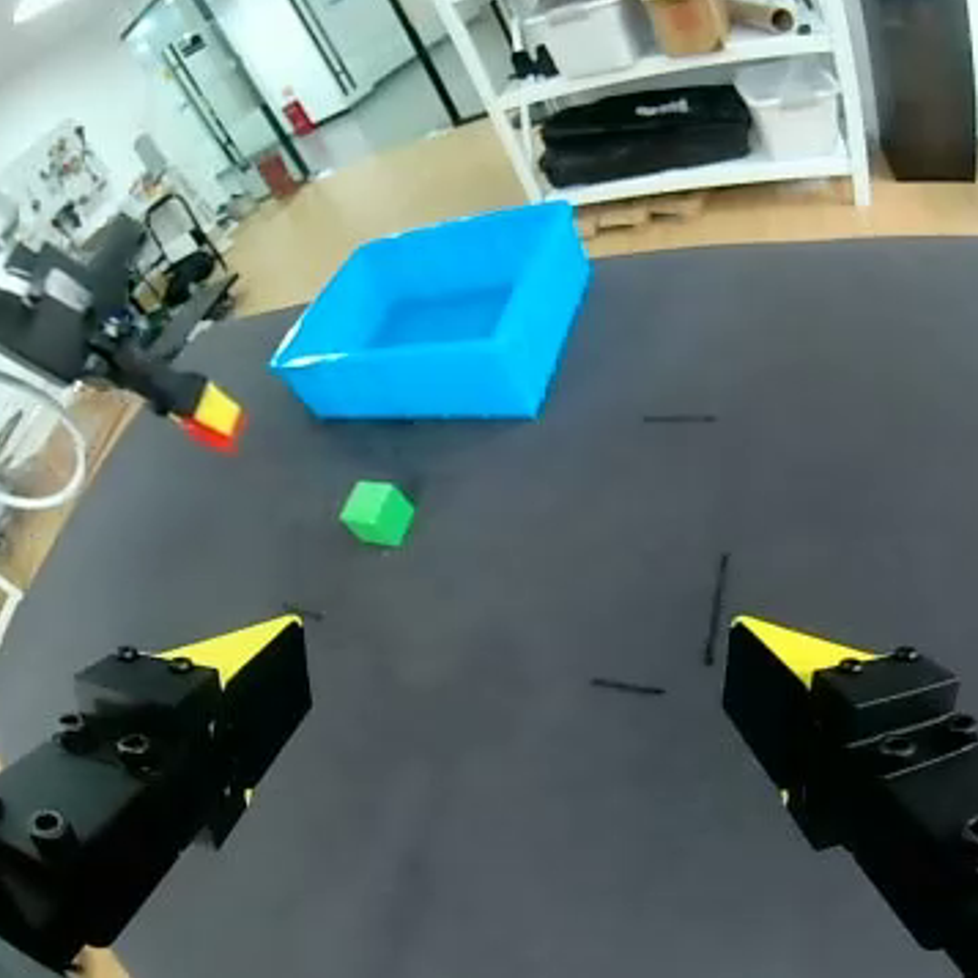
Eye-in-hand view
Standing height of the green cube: 29 millimeters.
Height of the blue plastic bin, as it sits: 74 millimeters.
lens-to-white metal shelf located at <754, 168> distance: 1589 millimeters.
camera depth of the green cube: 351 millimeters.
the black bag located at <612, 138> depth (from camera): 1746 millimeters.
